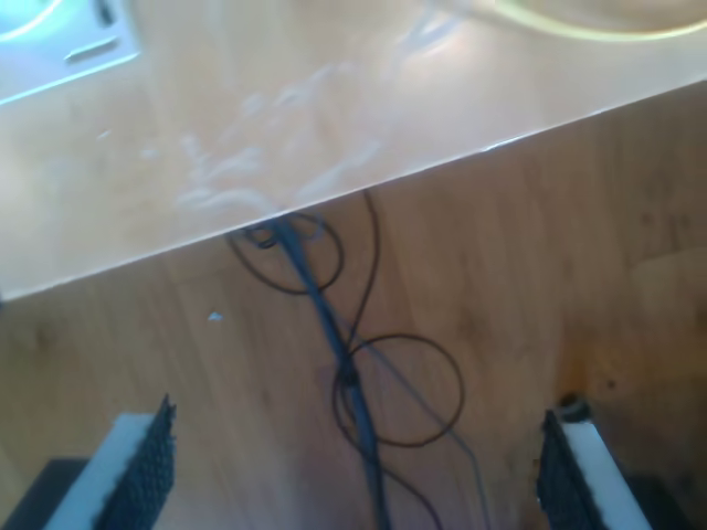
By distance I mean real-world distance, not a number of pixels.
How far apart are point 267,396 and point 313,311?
0.274 ft

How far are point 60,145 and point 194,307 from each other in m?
0.18

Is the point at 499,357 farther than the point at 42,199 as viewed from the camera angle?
Yes

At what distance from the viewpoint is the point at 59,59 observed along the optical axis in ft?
1.28

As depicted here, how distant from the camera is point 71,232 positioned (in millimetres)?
419

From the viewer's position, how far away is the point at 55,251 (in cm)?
42.1

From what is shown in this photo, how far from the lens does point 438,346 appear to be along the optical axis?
590 millimetres

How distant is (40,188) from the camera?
1.350 feet

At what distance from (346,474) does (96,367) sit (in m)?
0.23

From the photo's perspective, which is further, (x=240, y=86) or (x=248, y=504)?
(x=248, y=504)

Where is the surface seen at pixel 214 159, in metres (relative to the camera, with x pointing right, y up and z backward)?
(-0.090, 0.063, -0.414)

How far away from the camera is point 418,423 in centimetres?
60.5

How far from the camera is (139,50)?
0.40 metres

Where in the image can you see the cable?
(597, 33)

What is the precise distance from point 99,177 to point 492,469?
42.5cm

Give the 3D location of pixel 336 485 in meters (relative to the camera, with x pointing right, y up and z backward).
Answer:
(-0.022, -0.196, -0.593)

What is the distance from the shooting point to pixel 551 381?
0.60m

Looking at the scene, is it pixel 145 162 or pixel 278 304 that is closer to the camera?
pixel 145 162
